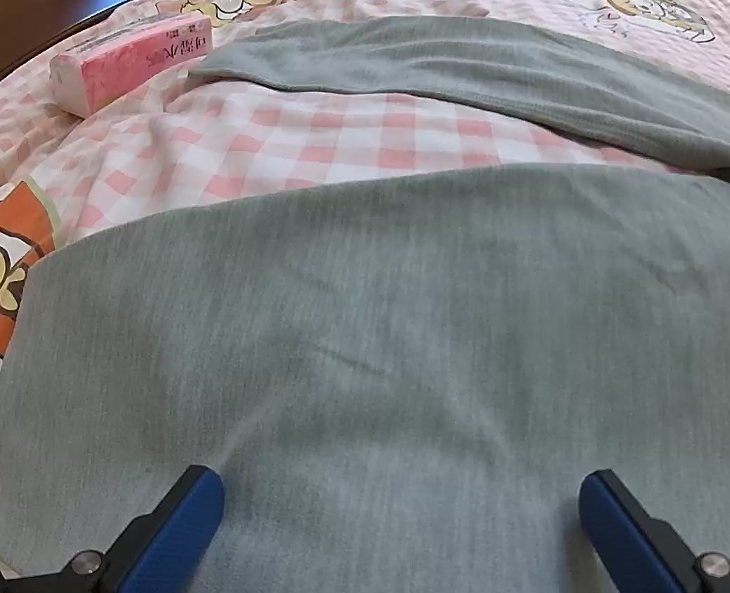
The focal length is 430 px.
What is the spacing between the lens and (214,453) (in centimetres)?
11.5

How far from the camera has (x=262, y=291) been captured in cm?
14.2

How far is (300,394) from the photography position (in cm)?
12.2

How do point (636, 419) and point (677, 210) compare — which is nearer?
point (636, 419)

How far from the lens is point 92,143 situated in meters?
0.247

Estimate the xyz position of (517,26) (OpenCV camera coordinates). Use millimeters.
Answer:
(125, -241, 308)

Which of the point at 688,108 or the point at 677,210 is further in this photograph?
the point at 688,108

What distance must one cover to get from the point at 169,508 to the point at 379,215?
114 mm

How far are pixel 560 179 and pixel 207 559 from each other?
178mm

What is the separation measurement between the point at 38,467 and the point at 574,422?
187 mm

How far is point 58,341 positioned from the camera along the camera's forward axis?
0.143 meters

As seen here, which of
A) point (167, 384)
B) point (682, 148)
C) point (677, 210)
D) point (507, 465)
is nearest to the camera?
point (507, 465)

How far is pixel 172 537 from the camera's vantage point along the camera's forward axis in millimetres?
77

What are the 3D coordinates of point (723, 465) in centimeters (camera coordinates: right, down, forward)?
(11.3, 5.0, 9.4)

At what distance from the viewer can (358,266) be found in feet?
0.470

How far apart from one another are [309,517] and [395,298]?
71mm

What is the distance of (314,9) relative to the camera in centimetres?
41.6

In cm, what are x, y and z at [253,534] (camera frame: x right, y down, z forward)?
(-3.0, 6.1, 9.8)

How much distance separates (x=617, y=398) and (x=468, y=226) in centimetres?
7.6

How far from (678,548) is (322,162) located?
0.624 feet

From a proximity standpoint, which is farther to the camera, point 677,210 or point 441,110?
point 441,110

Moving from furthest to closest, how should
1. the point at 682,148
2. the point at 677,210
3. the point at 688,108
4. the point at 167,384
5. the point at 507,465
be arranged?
the point at 688,108
the point at 682,148
the point at 677,210
the point at 167,384
the point at 507,465

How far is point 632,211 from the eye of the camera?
0.148 meters
